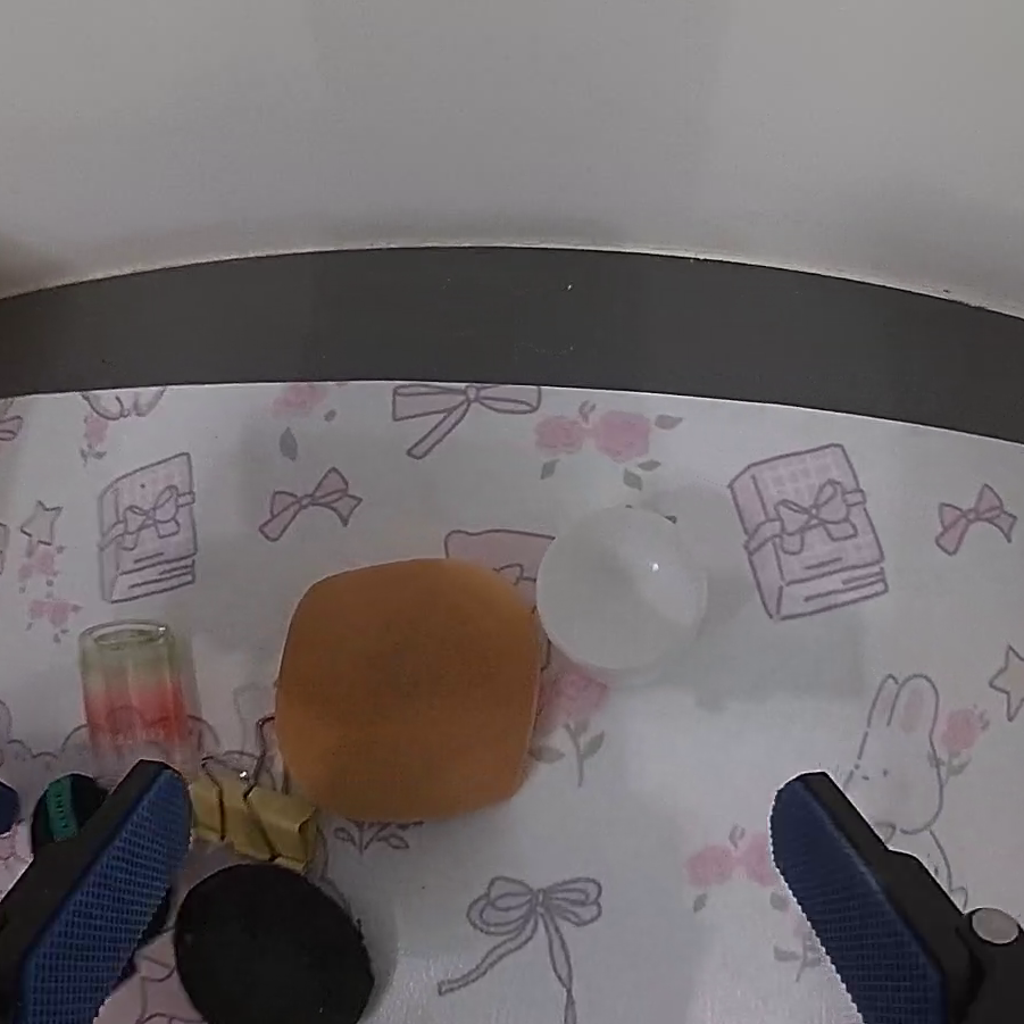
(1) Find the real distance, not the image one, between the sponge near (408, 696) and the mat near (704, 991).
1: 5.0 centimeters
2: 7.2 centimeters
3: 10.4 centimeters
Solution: 3
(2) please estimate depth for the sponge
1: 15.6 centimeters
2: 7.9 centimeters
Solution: 1
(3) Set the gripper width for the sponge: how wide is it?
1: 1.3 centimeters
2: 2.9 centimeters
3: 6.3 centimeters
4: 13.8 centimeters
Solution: 3
